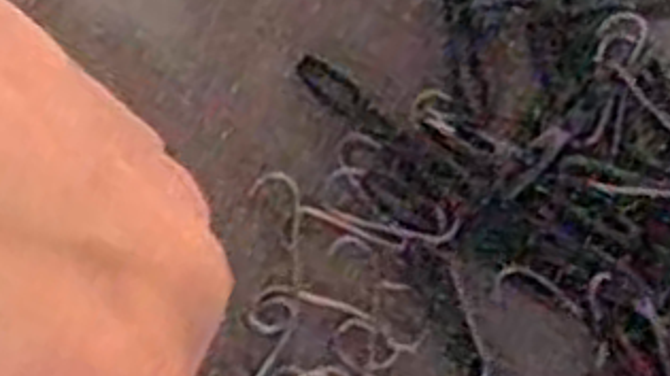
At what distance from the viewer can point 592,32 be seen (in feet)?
1.352

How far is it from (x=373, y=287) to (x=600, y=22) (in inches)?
4.14

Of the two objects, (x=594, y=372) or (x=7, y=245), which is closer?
(x=7, y=245)

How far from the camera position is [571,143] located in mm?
403

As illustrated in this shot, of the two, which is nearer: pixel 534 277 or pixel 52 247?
pixel 52 247

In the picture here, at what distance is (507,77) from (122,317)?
26.5 centimetres

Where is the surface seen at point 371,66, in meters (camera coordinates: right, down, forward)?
(0.011, -0.037, 0.415)

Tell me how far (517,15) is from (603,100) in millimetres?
37

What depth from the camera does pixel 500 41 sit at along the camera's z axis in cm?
41.3

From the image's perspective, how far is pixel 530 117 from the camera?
406 millimetres

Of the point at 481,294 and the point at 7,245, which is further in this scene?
the point at 481,294

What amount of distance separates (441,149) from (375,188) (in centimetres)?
2.3

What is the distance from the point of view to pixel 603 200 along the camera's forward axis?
39.8 cm

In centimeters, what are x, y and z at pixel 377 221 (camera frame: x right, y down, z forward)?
(1.3, 1.0, 40.8)

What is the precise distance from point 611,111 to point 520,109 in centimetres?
2.7

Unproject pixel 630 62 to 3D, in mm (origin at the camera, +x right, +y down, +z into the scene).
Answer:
(88, -37, 408)

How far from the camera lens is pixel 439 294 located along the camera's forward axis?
402mm

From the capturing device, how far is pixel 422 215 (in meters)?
0.406

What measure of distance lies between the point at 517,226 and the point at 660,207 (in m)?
0.041

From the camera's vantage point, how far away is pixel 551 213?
0.400 meters

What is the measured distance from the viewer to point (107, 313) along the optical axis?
0.160 meters
